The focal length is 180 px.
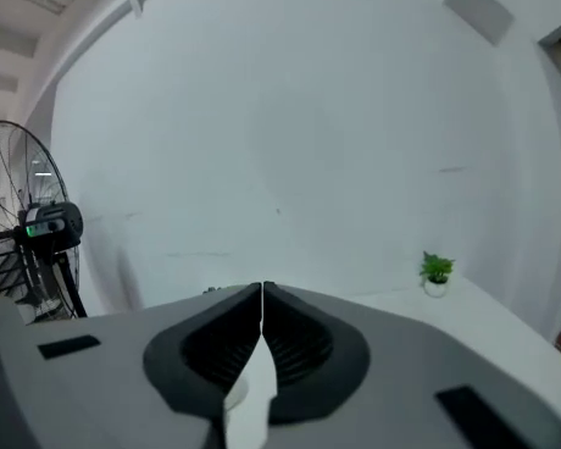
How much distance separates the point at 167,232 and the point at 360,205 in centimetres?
57.6

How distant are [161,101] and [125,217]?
1.480 feet

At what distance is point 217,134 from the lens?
1.468 feet

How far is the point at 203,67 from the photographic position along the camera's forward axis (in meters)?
0.402

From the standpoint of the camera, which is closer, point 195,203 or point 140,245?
point 195,203

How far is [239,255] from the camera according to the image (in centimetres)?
51.3

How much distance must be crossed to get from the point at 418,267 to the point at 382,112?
0.411 metres

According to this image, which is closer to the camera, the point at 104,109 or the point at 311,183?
the point at 311,183

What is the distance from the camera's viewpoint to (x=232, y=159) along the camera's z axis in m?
0.457

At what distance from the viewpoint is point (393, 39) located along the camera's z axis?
0.307m

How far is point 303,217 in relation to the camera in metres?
0.462

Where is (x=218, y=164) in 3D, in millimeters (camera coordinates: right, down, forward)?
(-169, -163, 466)

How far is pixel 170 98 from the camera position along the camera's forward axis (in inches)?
17.34

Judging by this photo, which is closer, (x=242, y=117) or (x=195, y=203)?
(x=242, y=117)

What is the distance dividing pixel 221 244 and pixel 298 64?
54.2cm

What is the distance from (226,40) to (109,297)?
3.961 ft

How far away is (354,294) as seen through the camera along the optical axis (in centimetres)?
48.0

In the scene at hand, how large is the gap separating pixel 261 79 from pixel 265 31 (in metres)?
0.170

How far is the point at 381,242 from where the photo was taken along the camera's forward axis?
44.3cm

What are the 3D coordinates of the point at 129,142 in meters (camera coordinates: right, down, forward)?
(-0.548, -0.281, 0.500)

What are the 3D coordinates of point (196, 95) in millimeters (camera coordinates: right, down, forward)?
(-246, -374, 427)
